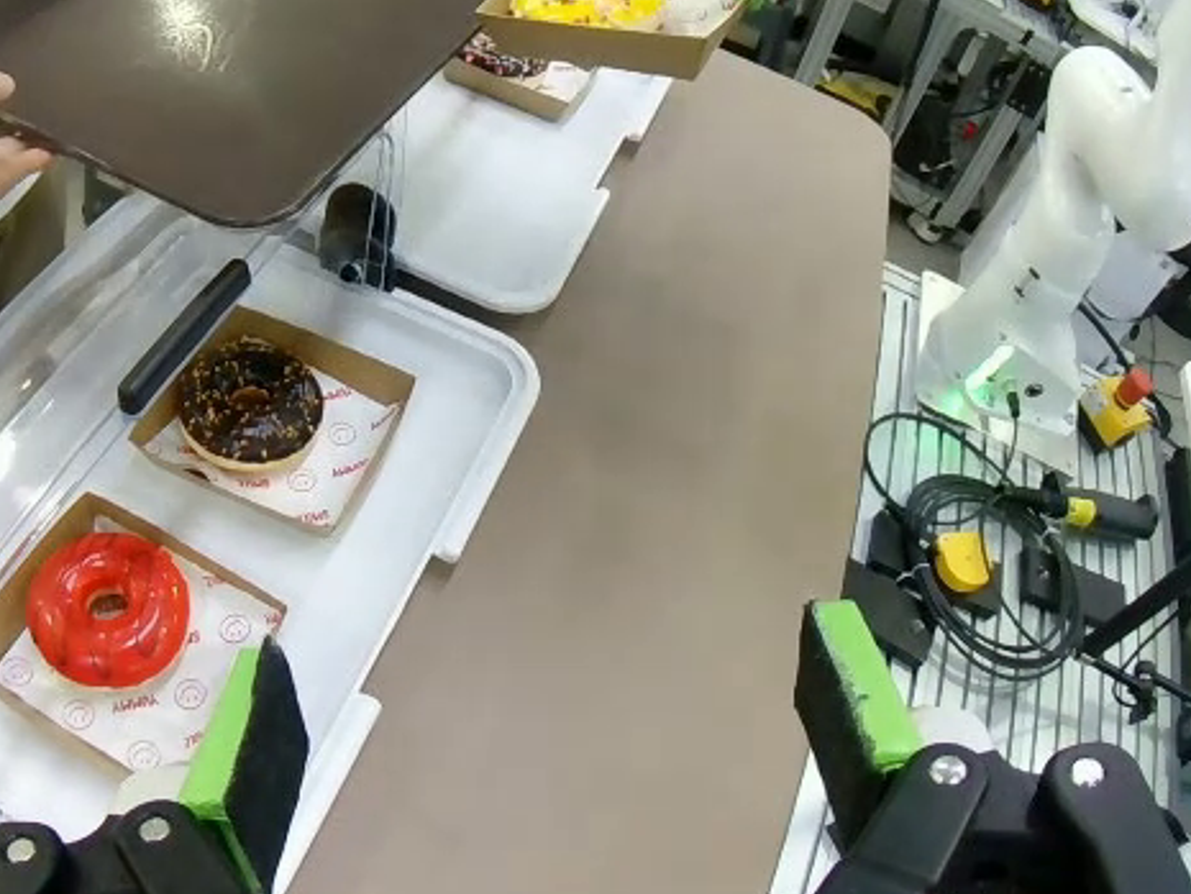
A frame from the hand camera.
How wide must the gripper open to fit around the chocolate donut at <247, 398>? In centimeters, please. 8.9 cm
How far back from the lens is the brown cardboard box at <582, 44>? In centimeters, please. 50.3 cm
